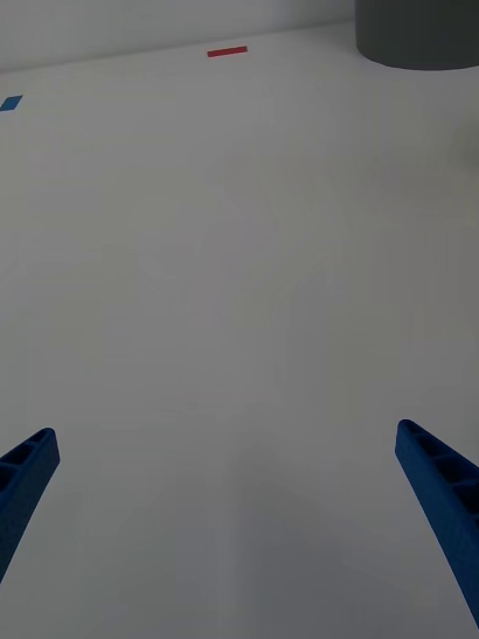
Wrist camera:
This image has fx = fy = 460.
Q: Find the depth of the gray bin @ <436, 1>.
Options: 61.3 cm | 37.8 cm
A: 37.8 cm
Q: Give the depth of the point at <439, 618> relative to the camera.
Options: 15.1 cm | 21.8 cm | 31.6 cm | 45.8 cm
A: 15.1 cm
Q: I want to know how far the point at <76, 36> is from the camera.
Options: 52.4 cm | 81.1 cm
A: 52.4 cm
Q: Work out how far the gray bin @ <436, 1> is from the point at <346, 638>.
Options: 174.0 cm | 45.4 cm | 340.5 cm | 88.9 cm
A: 45.4 cm
Q: distance from camera to the point at <87, 221>?
Options: 32.0 cm | 47.7 cm
A: 32.0 cm
